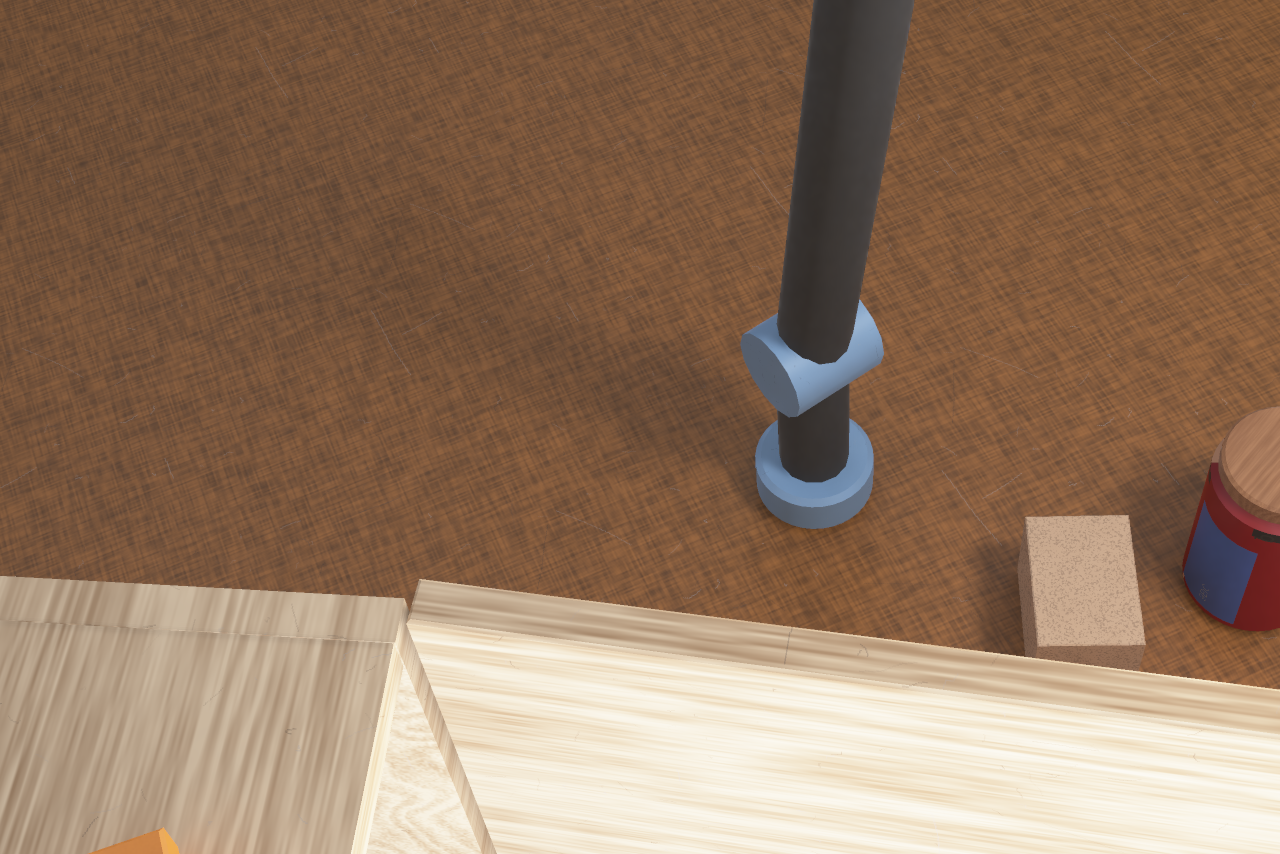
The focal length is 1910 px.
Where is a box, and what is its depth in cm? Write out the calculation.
Pixel: (1080, 591)
Edges: (1020, 599), (1137, 588)
Apparent size = sqrt((1137 - 1020)^2 + (599 - 588)^2) = 118 px
Real size: about 7.1 cm
Depth = focal length * real size / apparent size = 1910 * 7.1 / 118 = 114.9 cm
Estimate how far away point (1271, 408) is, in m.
1.119
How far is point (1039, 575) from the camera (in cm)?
115.4
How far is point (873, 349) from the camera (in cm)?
114.5
